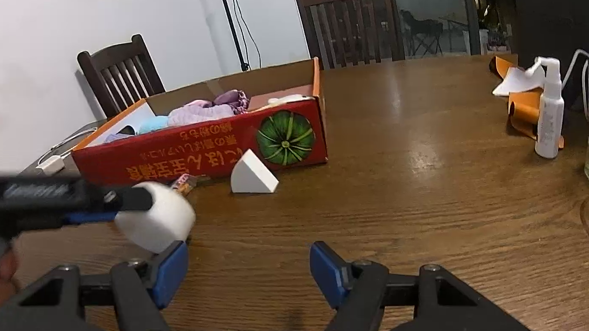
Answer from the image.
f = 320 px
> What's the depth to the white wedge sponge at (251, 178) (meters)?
about 0.30 m
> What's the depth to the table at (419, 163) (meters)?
about 0.27 m
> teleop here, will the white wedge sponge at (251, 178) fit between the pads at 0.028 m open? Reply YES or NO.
NO
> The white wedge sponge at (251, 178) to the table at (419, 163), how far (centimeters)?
about 16 cm
